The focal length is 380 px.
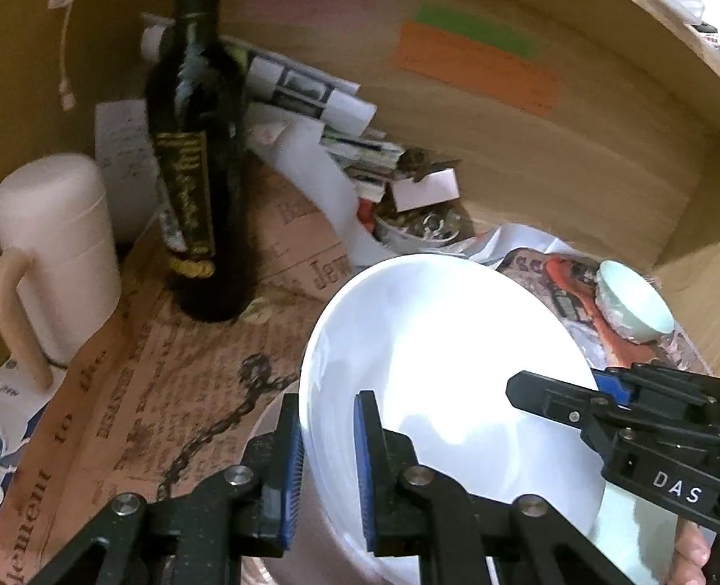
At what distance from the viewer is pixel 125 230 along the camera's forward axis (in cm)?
29.2

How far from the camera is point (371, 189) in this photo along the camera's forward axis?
360 millimetres

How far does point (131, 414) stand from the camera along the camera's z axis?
0.22 m

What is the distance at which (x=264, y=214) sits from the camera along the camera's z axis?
30.6 cm

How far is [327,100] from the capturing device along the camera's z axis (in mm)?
285

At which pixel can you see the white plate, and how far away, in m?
(444, 377), 0.181 m

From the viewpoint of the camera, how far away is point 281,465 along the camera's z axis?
0.08m

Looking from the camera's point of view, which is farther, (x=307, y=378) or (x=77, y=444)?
(x=77, y=444)

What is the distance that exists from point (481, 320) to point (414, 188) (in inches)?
9.46

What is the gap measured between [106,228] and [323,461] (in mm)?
206

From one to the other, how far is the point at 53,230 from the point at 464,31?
0.44m

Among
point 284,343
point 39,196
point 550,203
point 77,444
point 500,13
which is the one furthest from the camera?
point 550,203

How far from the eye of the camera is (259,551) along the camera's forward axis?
63 millimetres

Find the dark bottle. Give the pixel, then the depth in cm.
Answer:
(194, 159), 20.8 cm

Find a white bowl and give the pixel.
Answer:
[334, 572]

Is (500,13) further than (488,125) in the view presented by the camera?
No

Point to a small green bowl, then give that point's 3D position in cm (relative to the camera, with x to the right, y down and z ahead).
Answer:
(632, 298), at (42.4, 0.5, 46.8)

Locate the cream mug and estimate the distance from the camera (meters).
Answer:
(55, 250), 0.163 meters

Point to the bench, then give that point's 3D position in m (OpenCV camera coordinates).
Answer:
[140,390], at (-0.161, 0.071, 0.235)

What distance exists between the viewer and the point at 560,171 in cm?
44.1

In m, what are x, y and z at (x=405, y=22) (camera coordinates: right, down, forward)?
(0.057, -0.304, 0.340)

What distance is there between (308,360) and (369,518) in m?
0.06

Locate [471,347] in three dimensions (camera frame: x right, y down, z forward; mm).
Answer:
(58, 28, 188)
